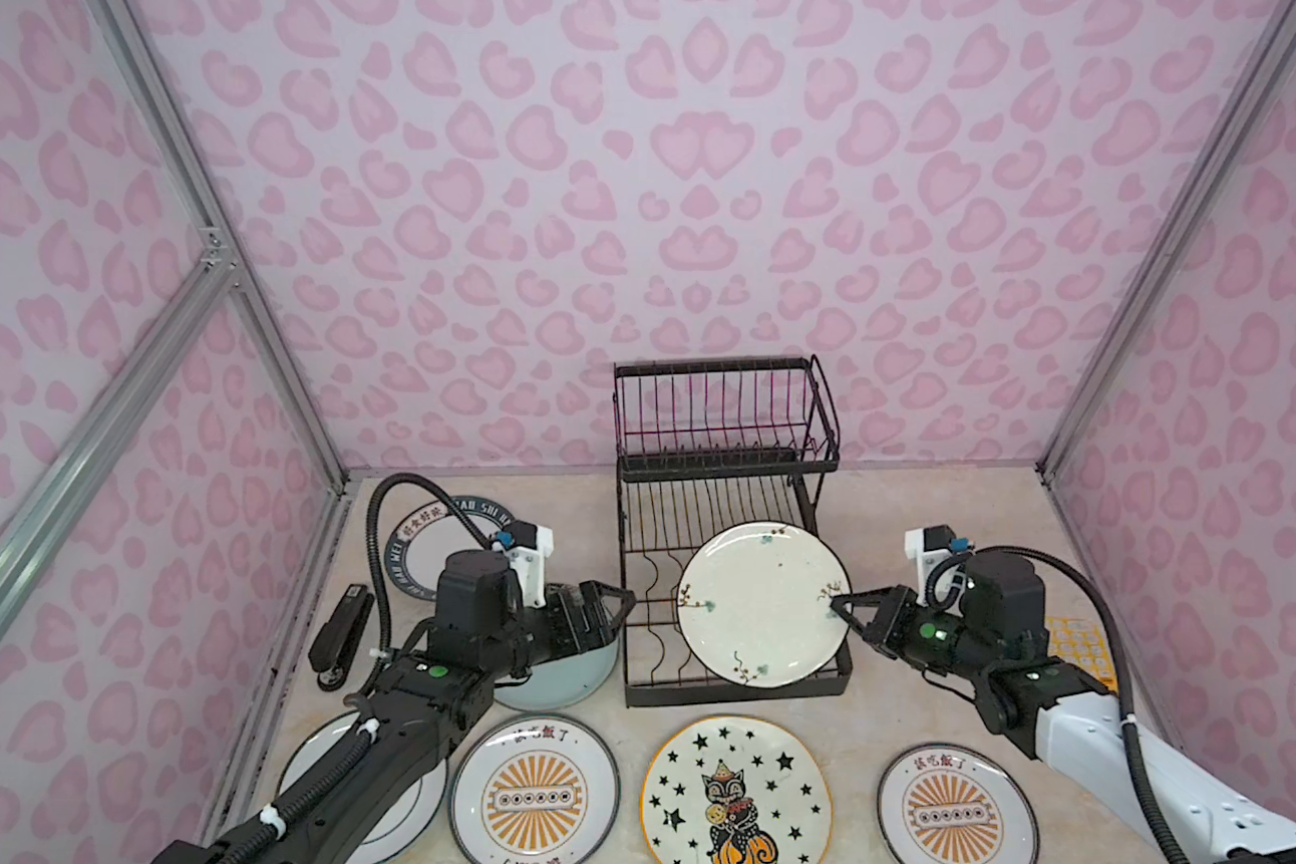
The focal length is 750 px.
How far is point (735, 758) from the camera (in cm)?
91.0
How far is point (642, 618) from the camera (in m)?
1.023
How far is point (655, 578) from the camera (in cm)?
106.1
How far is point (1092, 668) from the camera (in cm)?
97.7
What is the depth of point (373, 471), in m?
1.264
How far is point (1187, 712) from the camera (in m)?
0.976
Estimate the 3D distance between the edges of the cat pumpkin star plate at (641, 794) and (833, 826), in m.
0.221
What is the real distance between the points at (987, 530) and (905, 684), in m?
0.320
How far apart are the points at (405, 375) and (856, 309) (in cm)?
66.2
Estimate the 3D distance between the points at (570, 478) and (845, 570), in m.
0.536
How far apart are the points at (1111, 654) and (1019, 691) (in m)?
0.098
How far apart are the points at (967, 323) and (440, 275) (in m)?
0.737
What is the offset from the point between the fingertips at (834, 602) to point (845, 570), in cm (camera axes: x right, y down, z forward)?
1.4, -3.6, 0.8
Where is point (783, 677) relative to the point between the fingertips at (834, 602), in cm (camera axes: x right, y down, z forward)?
-6.1, 7.9, -2.7
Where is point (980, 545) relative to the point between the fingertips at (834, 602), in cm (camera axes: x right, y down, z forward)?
13.4, -6.5, -7.2
